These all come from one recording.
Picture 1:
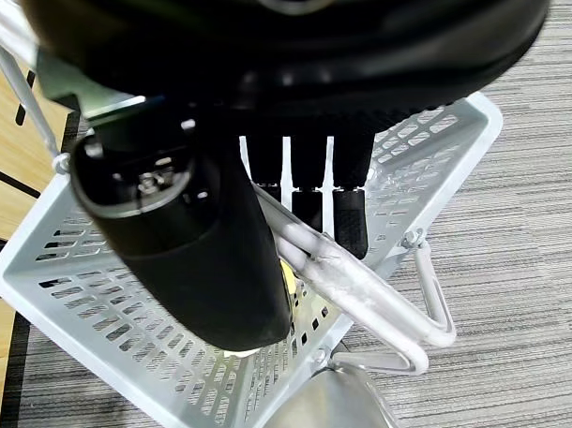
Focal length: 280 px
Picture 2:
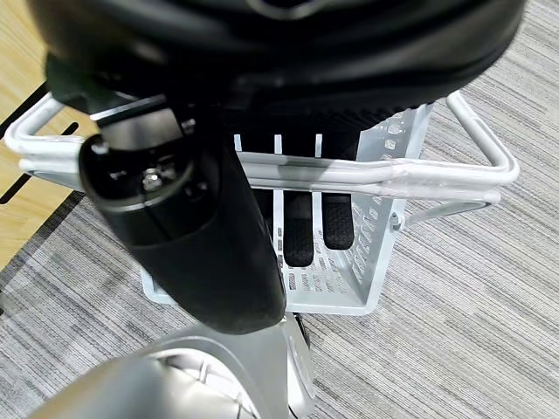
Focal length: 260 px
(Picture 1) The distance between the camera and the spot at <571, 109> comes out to 0.81 meters.
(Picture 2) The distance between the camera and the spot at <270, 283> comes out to 0.09 meters.
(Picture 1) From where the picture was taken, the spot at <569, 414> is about 0.51 meters away.
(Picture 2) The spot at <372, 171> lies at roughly 0.10 meters from the camera.
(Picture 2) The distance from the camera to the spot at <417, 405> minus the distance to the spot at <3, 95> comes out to 0.17 meters.
